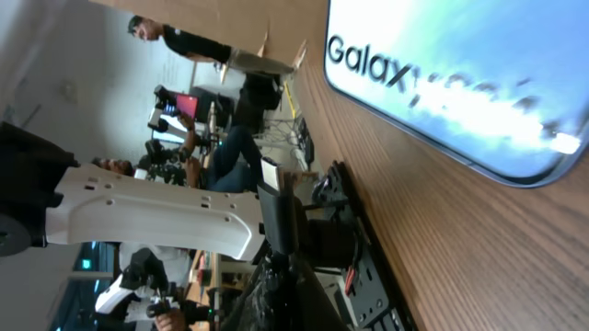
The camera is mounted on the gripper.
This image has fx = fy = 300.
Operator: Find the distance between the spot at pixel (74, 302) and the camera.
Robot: 4.26 meters
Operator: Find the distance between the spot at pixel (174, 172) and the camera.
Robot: 2.05 meters
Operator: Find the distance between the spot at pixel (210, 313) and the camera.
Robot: 1.28 meters
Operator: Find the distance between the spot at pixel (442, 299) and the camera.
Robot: 0.30 meters
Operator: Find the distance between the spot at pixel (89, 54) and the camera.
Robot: 3.52 meters
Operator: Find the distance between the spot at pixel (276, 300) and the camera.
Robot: 0.07 meters
